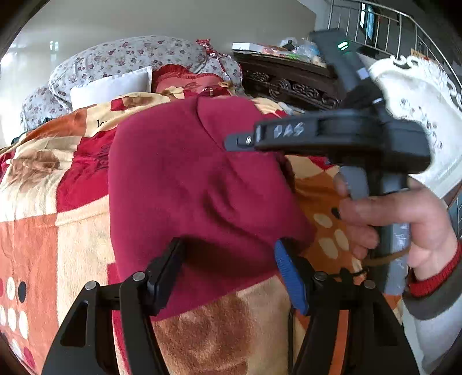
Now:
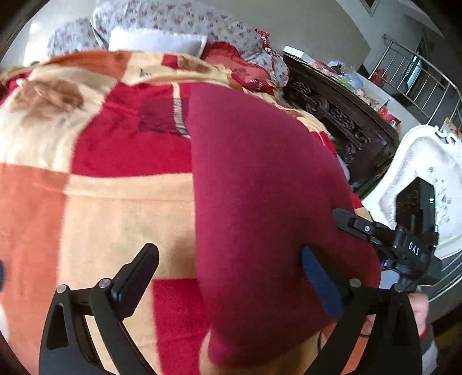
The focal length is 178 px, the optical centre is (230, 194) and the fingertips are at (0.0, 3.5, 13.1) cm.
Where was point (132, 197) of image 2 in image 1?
[91, 215]
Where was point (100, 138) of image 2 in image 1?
[70, 185]
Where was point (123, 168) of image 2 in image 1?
[85, 199]
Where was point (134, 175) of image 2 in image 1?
[92, 201]
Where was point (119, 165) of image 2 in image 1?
[83, 198]
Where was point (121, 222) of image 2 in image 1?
[87, 233]
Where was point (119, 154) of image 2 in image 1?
[83, 191]
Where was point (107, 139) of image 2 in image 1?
[74, 184]
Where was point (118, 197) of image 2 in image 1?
[83, 217]
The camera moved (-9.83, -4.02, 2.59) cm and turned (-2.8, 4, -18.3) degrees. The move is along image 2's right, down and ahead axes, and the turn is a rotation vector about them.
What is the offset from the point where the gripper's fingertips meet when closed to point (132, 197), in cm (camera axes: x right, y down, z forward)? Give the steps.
In image 1: (91, 215)
Lens distortion: too large to triangulate
Depth by eye ≈ 13.0 cm
Right of the camera ≈ -8.0 cm
Down from the camera ≈ 0.3 cm
From the fingertips = (right, down, depth) - fingertips = (-8.0, 0.3, 13.0) - (0.0, 3.5, 13.1) = (-8.0, -3.2, -0.1) cm
Between the fingers? no
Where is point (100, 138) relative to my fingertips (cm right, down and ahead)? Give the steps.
In image 1: (70, 185)
Lens distortion: too large to triangulate
Depth by eye ≈ 13.7 cm
Right of the camera ≈ -13.0 cm
Down from the camera ≈ -5.6 cm
From the fingertips = (right, down, depth) - fingertips = (-13.0, -5.6, 13.7) - (0.0, 3.5, 13.1) = (-13.0, -9.1, 0.6) cm
Between the fingers? no
